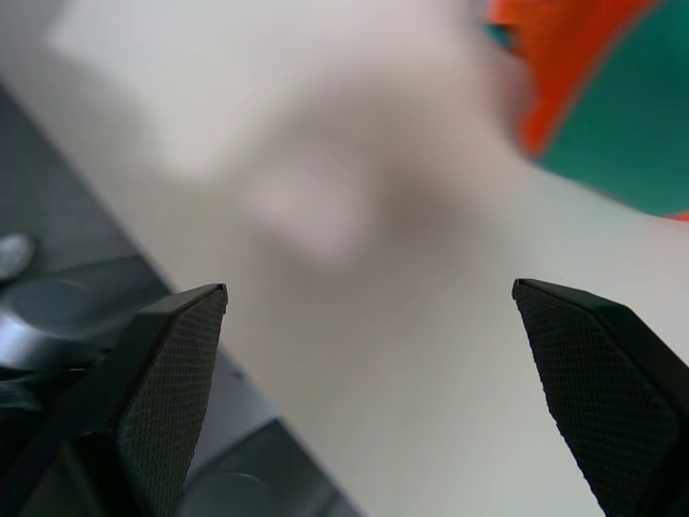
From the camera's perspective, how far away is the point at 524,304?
0.100m

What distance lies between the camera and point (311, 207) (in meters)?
0.196

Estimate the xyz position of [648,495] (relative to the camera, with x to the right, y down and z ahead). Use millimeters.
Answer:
(44, 34, 60)

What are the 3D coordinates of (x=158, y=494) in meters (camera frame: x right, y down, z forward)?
(-0.029, 0.037, 0.066)

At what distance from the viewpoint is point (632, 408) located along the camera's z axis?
6.3cm

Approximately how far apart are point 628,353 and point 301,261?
13.8cm

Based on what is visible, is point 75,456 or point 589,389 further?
point 589,389

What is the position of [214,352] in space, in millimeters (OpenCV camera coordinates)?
(-28, 22, 97)

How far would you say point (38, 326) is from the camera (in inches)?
12.40

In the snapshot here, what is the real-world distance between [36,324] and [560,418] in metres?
0.358

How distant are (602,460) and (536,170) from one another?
5.38 inches

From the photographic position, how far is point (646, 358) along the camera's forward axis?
2.50 inches

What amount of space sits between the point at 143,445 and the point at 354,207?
0.144 meters

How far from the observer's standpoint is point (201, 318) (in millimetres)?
87

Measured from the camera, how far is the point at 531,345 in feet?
0.321

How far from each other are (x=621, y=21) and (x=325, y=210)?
0.123 metres

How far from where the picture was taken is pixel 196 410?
84mm

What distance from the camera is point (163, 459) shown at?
0.067 meters
